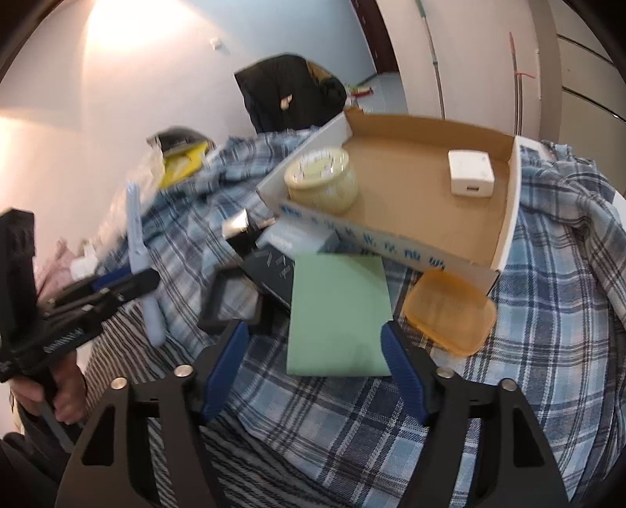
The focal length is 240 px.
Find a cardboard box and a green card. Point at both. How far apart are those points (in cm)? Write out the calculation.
Cardboard box: pixel (509, 219), depth ≈ 12.9 cm
Green card: pixel (337, 313), depth ≈ 15.5 cm
Gap in the image plane ≈ 14.2 cm
Depth gap = 15.5 - 12.9 = 2.6 cm
Straight-line distance = √(gap in the image plane² + depth gap²) = √(14.2² + 2.6²) = 14.4 cm
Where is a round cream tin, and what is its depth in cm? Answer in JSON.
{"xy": [321, 180], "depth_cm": 20.7}
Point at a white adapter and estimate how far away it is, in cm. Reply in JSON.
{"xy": [470, 172], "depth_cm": 18.1}
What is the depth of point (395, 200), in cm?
22.1
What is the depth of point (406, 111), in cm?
190.3
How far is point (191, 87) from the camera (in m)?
1.28
